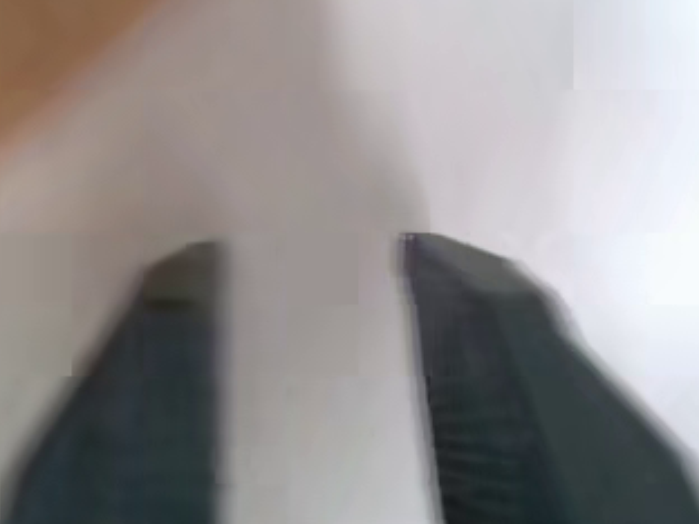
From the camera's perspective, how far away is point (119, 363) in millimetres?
71

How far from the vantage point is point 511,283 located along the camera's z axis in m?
0.080

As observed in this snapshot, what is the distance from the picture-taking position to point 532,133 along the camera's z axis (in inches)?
4.89

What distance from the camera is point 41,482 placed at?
0.208ft

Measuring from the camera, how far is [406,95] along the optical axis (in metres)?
0.125

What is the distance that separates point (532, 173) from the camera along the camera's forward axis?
12.2 centimetres

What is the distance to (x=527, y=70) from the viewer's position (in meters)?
0.127
